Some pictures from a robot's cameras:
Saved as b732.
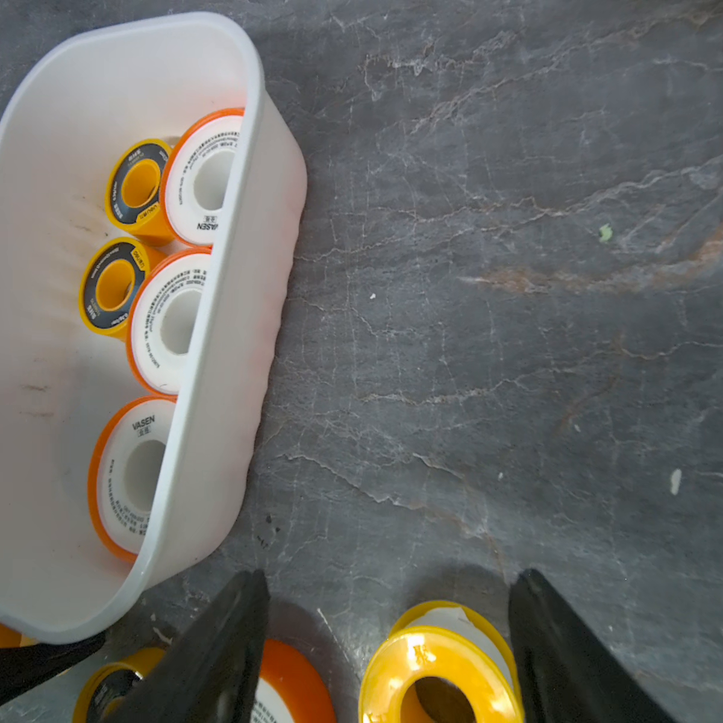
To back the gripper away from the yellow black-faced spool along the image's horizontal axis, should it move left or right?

right

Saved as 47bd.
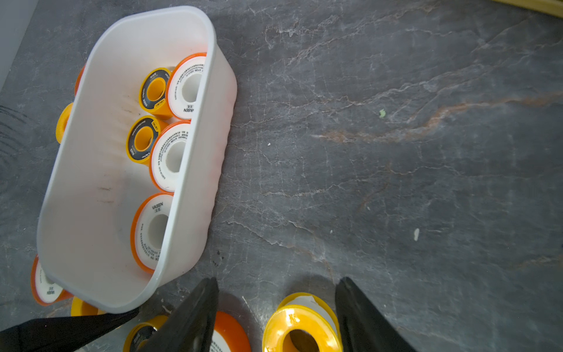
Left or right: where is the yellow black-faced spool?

left

